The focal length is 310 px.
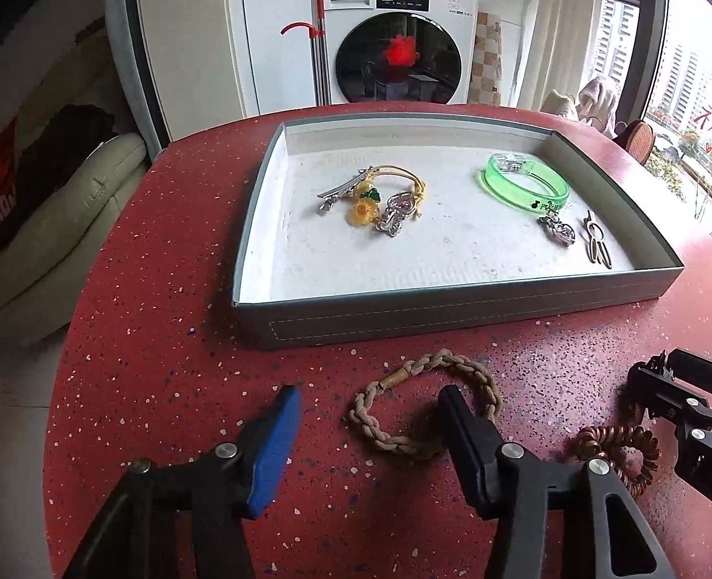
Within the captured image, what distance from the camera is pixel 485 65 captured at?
3.207 feet

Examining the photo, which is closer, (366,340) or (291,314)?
(291,314)

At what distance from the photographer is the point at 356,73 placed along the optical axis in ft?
3.12

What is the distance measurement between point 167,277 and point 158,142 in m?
0.91

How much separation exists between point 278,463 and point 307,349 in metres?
0.07

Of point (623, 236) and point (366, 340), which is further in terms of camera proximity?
point (623, 236)

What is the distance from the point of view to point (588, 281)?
12.1 centimetres

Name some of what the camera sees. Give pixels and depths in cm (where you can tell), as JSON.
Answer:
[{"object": "green bangle", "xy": [524, 185]}, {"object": "braided beige bracelet", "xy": [425, 405]}, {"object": "grey tray", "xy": [465, 316], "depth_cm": 13.3}, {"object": "washing machine", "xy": [401, 44]}, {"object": "sofa", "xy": [45, 222]}, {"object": "copper spiral hair tie", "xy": [618, 450]}]

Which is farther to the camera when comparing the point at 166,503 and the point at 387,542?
the point at 387,542

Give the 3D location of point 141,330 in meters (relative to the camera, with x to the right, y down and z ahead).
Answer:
(-0.135, 0.023, 0.155)

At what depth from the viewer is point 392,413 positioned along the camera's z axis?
12.0 cm

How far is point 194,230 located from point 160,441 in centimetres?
15.7

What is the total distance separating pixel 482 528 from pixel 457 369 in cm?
7.3

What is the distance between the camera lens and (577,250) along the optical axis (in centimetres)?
17.5

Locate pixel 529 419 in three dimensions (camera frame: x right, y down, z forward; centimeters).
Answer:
(7.8, 5.8, 11.2)

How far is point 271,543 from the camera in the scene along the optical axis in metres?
0.09

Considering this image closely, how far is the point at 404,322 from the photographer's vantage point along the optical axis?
0.13 meters

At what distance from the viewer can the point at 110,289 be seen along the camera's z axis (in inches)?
7.13
